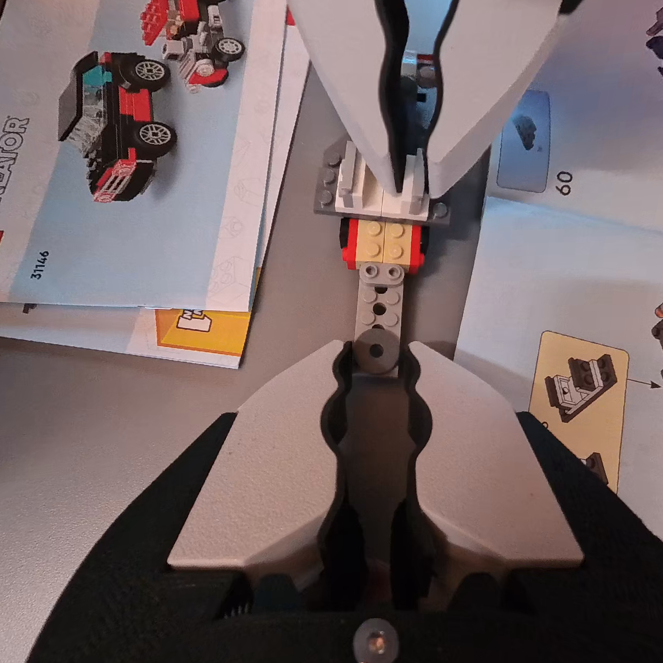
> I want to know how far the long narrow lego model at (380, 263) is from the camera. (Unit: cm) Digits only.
14.2
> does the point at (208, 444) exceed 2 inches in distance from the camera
Yes.
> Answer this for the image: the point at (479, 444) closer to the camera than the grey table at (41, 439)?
Yes.
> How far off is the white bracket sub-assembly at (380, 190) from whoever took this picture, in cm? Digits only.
14.0
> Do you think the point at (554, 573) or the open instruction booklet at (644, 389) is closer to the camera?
point at (554, 573)
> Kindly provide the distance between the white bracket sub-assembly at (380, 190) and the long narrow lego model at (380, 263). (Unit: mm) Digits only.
24
